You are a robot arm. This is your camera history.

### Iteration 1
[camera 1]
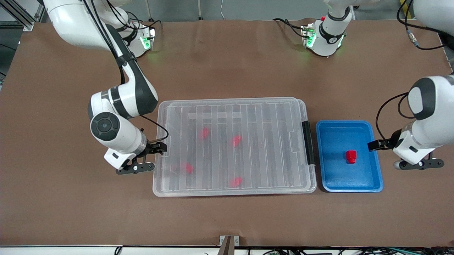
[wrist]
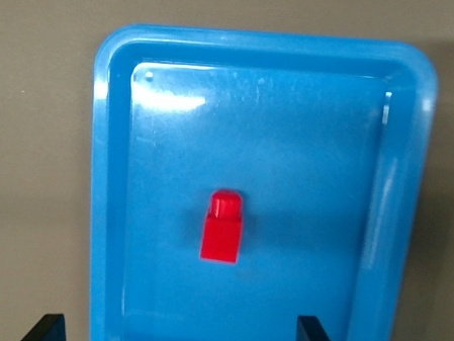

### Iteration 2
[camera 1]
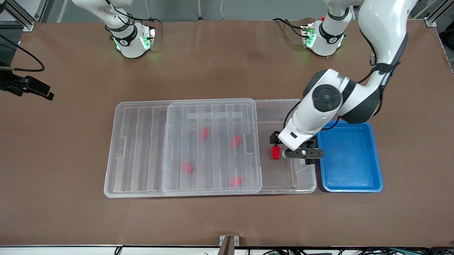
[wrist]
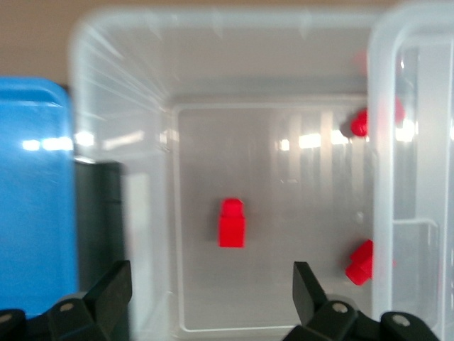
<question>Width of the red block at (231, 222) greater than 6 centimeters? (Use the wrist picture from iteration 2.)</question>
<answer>no</answer>
